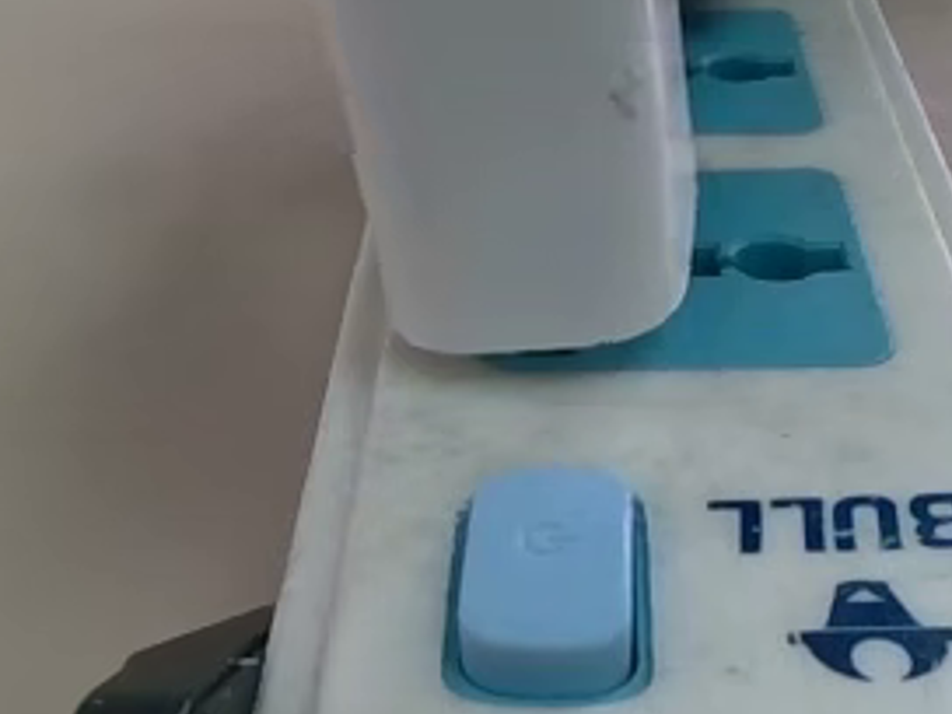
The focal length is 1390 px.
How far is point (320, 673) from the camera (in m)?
0.087
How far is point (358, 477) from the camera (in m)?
0.102
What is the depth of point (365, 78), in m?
0.090
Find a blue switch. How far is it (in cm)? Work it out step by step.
Location: (547, 579)
Endpoints: (456, 584), (642, 584)
Size in the image = 642 - 456 = 186 px
True size ≈ 1.2 cm
Depth = focal length · true size / size in the image = 1390 · 1.2 / 186 = 9.0 cm
